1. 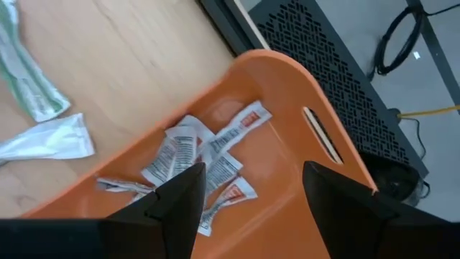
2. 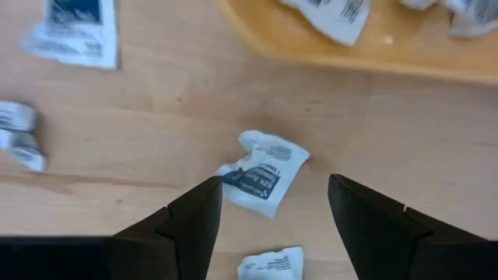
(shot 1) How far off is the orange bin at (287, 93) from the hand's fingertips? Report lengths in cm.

6.2 centimeters in a straight line.

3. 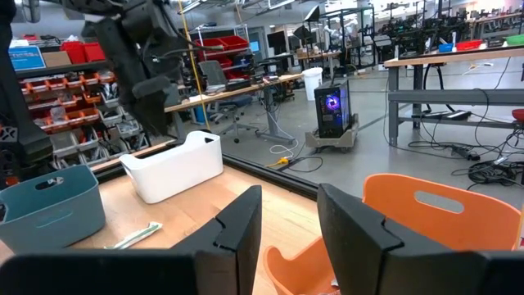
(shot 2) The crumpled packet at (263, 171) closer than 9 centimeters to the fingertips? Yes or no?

yes

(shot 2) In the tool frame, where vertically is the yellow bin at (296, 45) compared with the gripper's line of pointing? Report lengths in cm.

Target offset 5.6 centimeters up.

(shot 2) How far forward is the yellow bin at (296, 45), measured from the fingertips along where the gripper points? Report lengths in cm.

5.7 centimeters or so.

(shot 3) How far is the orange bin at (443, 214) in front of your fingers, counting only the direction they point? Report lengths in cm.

14.1 centimeters in the pointing direction.

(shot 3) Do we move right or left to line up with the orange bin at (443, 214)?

Right, that's it.

